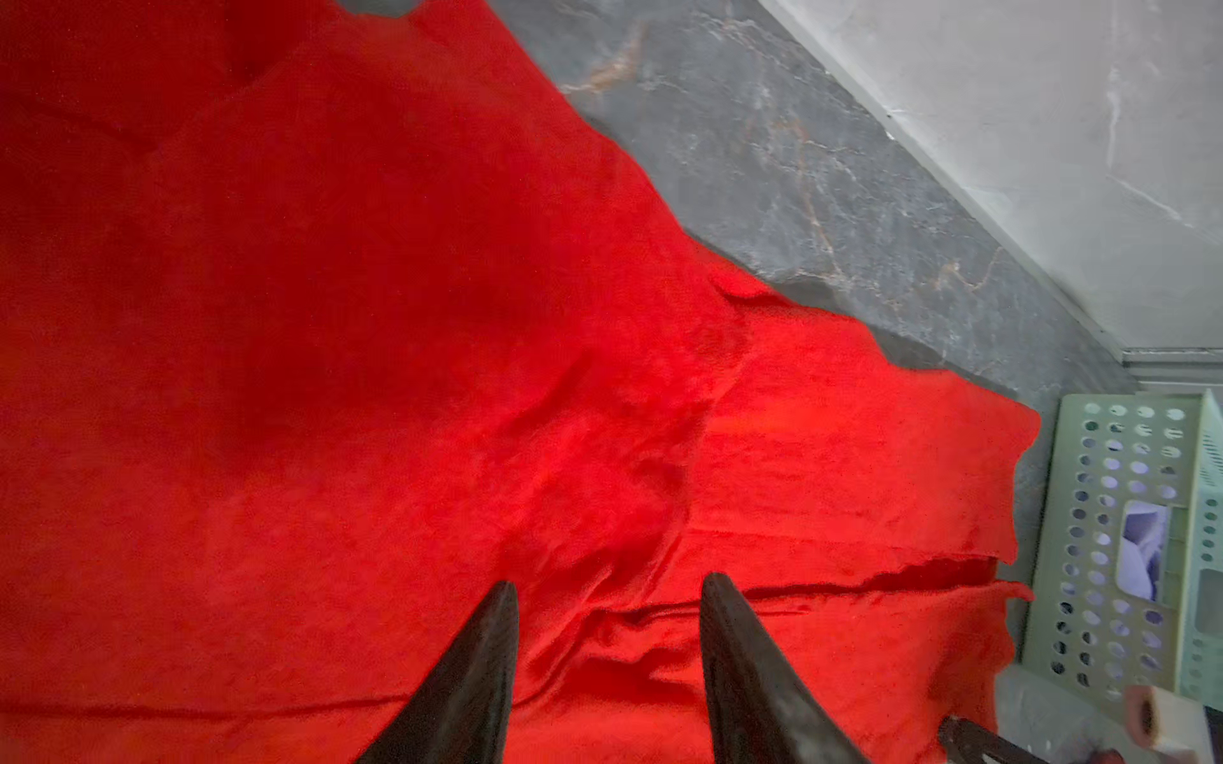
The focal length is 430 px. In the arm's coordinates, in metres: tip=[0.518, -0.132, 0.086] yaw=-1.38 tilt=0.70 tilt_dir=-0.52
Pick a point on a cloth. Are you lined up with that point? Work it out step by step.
Cloth: pixel (388, 364)
Where the gripper would land, going straight down: (520, 529)
Gap right in the picture ≈ -0.041 m
Gap up in the picture ≈ 0.052 m
Picture right, in the arm's axes = (cos(yaw), sin(yaw)) = (cos(-1.38), sin(-1.38)) = (0.190, -0.982)
Picture up, in the arm's axes = (-sin(yaw), cos(yaw)) = (0.982, 0.190)
Move = gap right × picture right + gap up × picture up = -0.041 × (0.190, -0.982) + 0.052 × (0.982, 0.190) = (0.043, 0.050) m
New position = tip + move = (0.518, -0.132) + (0.043, 0.050) = (0.561, -0.082) m
Length of the move = √(0.043² + 0.050²) = 0.066 m
Lined up (within 0.02 m)? 0.066 ≥ 0.02, so no
